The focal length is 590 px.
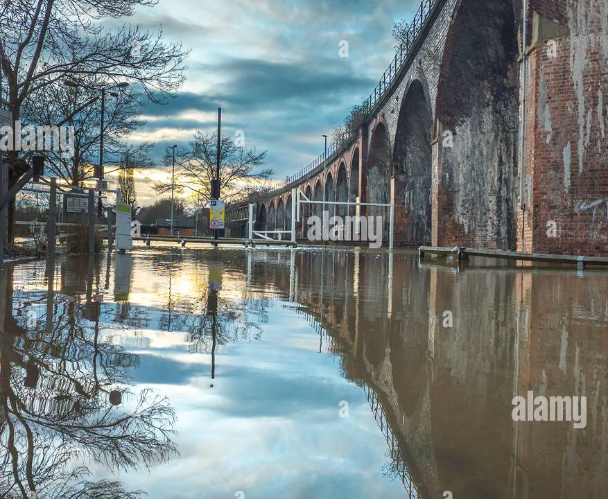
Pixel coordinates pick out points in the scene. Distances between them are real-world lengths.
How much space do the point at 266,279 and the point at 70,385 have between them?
18.1 ft

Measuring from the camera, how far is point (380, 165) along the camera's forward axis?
32.2 metres

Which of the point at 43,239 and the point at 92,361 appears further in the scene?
the point at 43,239

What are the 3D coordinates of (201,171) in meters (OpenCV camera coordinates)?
(-7.18, -5.49, 42.57)

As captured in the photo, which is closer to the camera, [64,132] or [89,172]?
[64,132]

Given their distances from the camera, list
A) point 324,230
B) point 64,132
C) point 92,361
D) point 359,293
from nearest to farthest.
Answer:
point 92,361 → point 359,293 → point 64,132 → point 324,230

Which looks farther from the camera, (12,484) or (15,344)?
(15,344)

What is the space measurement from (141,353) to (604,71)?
10157 millimetres

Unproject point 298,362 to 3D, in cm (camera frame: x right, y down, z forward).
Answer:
(-2, 54, 281)

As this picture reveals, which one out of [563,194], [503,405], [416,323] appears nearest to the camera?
[503,405]

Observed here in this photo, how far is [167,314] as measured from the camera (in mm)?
4359

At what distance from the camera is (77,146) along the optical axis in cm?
1945

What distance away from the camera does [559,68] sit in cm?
1042

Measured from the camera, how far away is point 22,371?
2522 millimetres

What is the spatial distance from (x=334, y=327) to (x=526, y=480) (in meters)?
2.50

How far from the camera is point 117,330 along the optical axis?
3604 mm

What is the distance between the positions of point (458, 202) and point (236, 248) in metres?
9.78

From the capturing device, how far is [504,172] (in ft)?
52.8

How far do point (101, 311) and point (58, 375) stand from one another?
6.56 feet

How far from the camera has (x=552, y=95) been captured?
10.5 meters

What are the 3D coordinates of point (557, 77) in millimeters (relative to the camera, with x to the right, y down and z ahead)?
(4567, -3097, 10423)

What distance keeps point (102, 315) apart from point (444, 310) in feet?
8.51

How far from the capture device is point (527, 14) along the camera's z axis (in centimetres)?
1092
